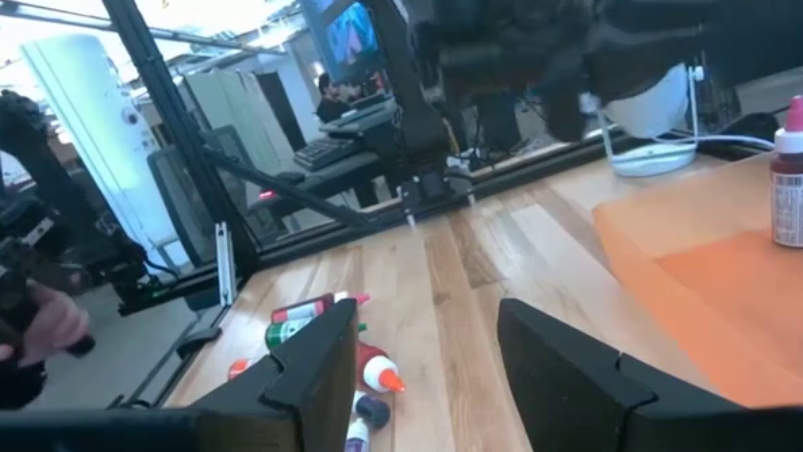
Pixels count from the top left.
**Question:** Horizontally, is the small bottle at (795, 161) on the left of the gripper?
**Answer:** No.

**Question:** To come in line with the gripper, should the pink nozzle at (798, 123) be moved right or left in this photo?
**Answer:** left

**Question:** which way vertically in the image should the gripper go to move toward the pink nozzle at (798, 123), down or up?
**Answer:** up

